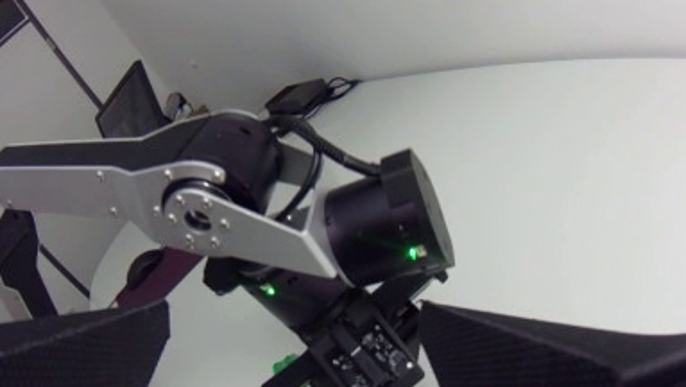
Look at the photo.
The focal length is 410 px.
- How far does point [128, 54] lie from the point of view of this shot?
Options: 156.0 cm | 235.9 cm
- 235.9 cm
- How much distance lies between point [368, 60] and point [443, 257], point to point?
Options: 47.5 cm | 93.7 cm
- 93.7 cm
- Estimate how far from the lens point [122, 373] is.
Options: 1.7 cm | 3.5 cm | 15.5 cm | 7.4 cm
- 7.4 cm
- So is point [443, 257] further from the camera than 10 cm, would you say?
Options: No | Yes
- Yes
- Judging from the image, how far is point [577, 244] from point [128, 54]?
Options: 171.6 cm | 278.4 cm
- 278.4 cm
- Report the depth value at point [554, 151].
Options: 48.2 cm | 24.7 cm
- 48.2 cm
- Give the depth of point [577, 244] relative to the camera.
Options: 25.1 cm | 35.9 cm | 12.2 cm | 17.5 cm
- 35.9 cm
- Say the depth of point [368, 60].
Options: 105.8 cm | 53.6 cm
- 105.8 cm
